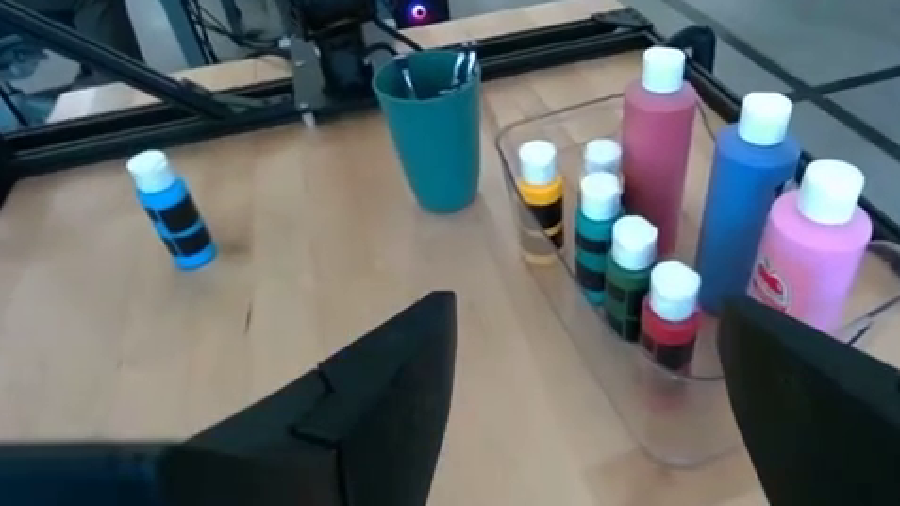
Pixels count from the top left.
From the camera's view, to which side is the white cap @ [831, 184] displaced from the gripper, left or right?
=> Right
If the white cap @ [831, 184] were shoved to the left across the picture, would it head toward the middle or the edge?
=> The middle
